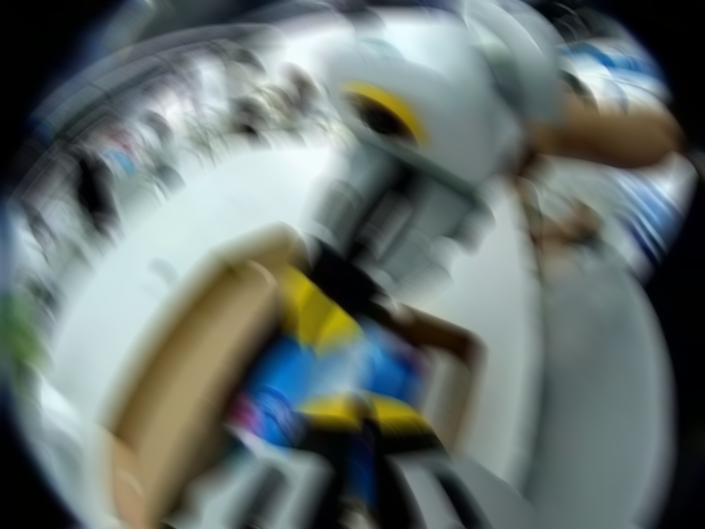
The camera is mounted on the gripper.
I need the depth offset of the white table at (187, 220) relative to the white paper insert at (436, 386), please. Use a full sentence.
Along the depth axis, the white table at (187, 220) lies beyond the white paper insert at (436, 386) by 0.254 metres.
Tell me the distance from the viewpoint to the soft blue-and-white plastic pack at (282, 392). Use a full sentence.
Seen from the camera, the soft blue-and-white plastic pack at (282, 392) lies at a depth of 0.124 metres.
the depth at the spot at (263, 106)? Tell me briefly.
The spot at (263, 106) sits 2.429 metres from the camera.
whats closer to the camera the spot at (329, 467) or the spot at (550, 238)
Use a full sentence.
Between the spot at (329, 467) and the spot at (550, 238), the one that comes first in depth is the spot at (329, 467).
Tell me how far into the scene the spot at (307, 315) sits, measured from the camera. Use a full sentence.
Measured from the camera, the spot at (307, 315) is 0.133 metres away.
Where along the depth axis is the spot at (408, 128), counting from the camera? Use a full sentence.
Along the camera's viewing axis, the spot at (408, 128) is 0.064 metres out.
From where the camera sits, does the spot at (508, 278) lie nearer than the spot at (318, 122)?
yes
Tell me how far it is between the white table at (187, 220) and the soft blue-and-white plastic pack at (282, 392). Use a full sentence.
As the crow flies, the white table at (187, 220) to the soft blue-and-white plastic pack at (282, 392) is 0.516 metres.
